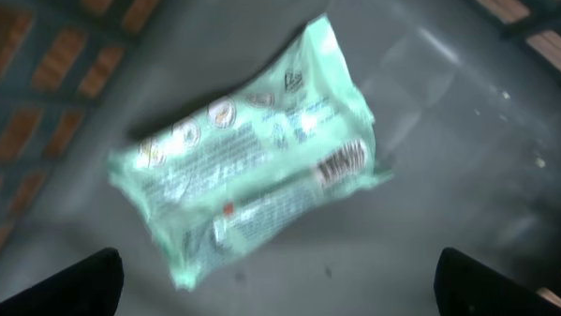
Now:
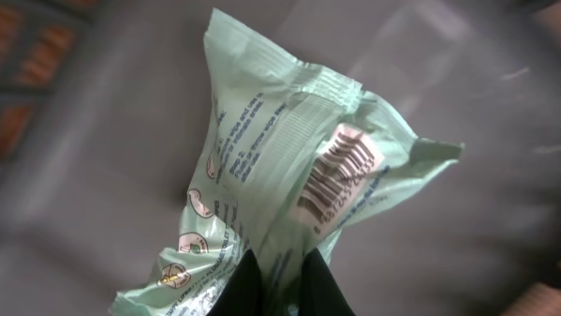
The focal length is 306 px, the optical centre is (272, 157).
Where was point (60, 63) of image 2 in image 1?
[107, 78]
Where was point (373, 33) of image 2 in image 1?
[378, 56]
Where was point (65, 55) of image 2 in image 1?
[112, 72]
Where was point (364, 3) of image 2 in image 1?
[371, 30]
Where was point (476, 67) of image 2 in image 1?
[471, 88]
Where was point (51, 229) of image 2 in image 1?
[87, 223]
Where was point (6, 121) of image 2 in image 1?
[61, 126]
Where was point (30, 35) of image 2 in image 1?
[89, 55]
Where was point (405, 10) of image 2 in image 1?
[407, 37]
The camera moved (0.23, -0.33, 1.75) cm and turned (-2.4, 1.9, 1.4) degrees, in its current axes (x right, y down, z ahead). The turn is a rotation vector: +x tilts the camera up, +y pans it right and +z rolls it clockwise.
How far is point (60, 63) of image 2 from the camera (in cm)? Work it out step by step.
Match in image 1: (107, 78)
Lens distortion: small
With the camera's turn undone = (107, 78) rotated by (2.4, -1.9, -1.4) degrees = (90, 67)
Disparity in x = 90 − 60 = 30 px
Pixels from centre = 90 − 272 = -182 px
Depth = (focal length × move right − pixels from centre × move ahead) / disparity = (306 × 0.23 − (-182) × 1.75) / 30 = (70.38 − (-318.5)) / 30 = 388.88 / 30 = 13.0 cm
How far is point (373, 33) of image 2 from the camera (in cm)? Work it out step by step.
Match in image 1: (378, 56)
Lens distortion: small
With the camera's turn undone = (378, 56) rotated by (2.4, -1.9, -1.4) degrees = (366, 40)
Disparity in x = 366 − 373 = -7 px, too small to triangulate
Estimated depth ≈ 13.5 cm
